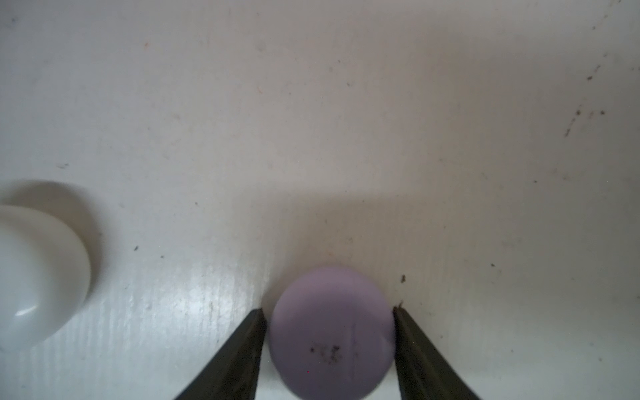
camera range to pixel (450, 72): 10.0 centimetres
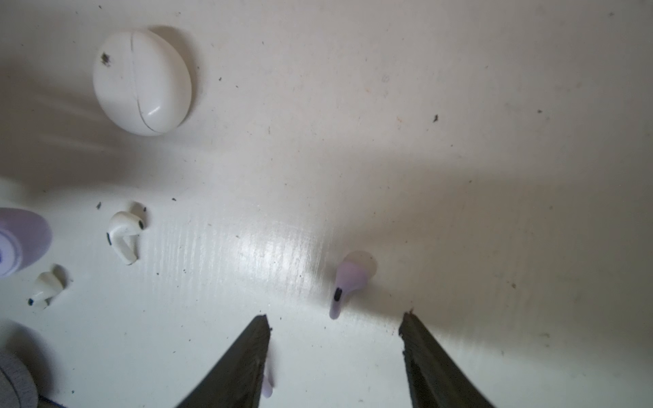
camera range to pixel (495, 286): 11.2 centimetres
